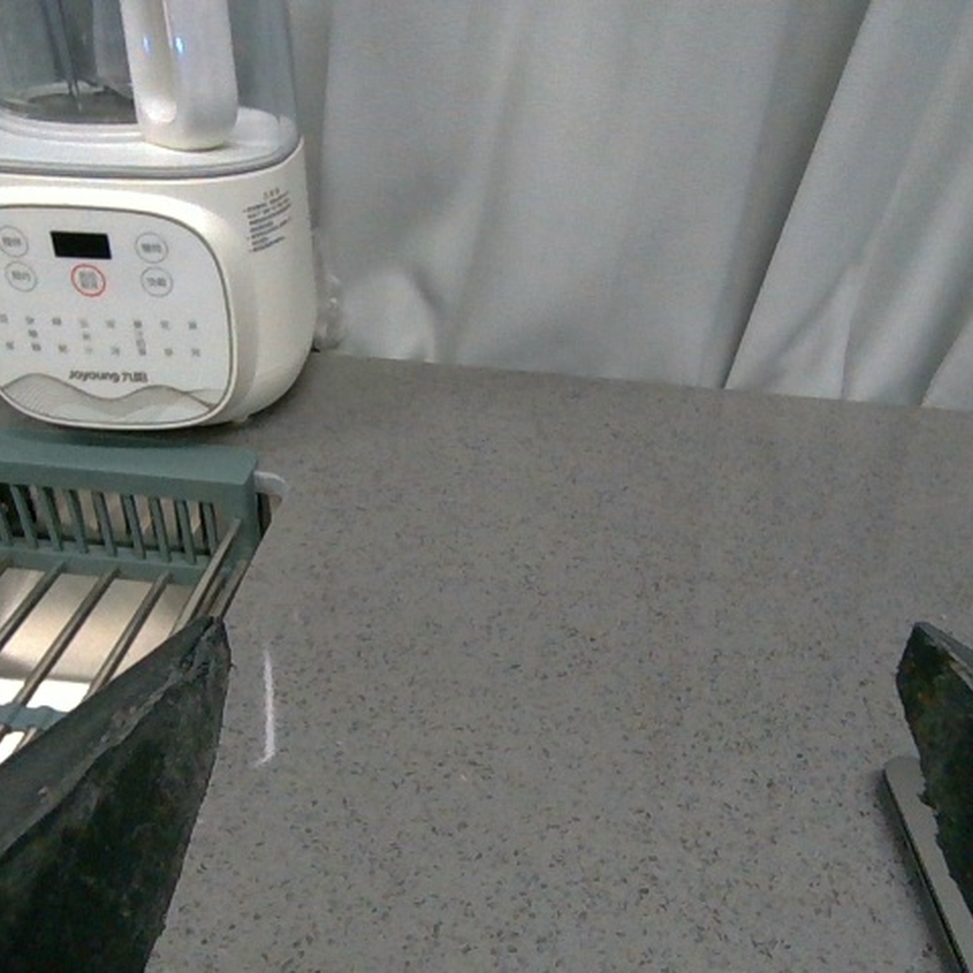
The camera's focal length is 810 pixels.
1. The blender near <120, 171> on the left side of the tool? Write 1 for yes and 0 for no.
1
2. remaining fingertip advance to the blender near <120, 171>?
approximately 0.388 metres
